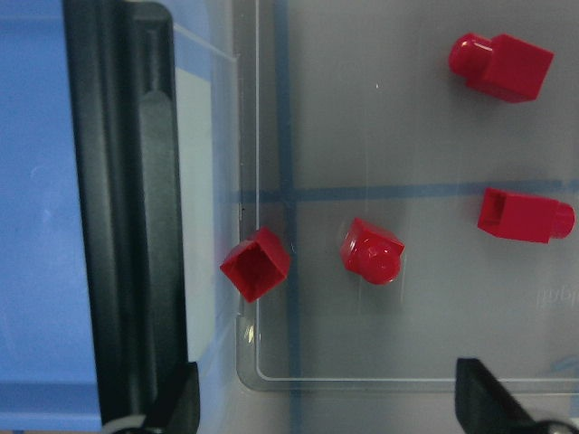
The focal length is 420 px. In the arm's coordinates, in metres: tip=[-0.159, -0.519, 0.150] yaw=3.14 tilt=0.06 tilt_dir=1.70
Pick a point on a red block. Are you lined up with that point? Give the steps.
Red block: pixel (503, 67)
Spot straight below the gripper: (307, 256)
Gap right in the image ≈ 0.125 m
Gap up in the image ≈ 0.129 m
Image right, in the arm's axes = (cos(yaw), sin(yaw)) = (cos(3.14), sin(3.14)) = (-1.000, 0.002)
Image up, in the arm's axes = (-sin(yaw), cos(yaw)) = (-0.002, -1.000)
Move = gap right * image right + gap up * image up = 0.125 * (-1.000, 0.002) + 0.129 * (-0.002, -1.000) = (-0.125, -0.129) m
New position = tip + move = (-0.159, -0.519) + (-0.125, -0.129) = (-0.284, -0.648) m
Distance to move = sqrt((-0.125)^2 + (-0.129)^2) = 0.180 m
Lined up (within 0.02 m)? 0.180 >= 0.02, so no
